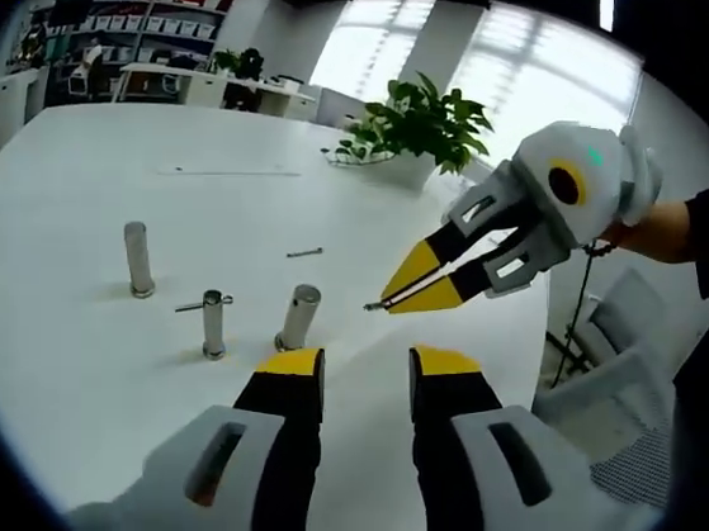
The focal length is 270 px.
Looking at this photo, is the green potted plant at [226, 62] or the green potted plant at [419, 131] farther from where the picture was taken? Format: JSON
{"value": "green potted plant at [226, 62]"}
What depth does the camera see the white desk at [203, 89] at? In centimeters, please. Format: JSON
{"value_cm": 214.5}
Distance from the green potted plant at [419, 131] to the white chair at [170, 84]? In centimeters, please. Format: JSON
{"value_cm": 414.9}
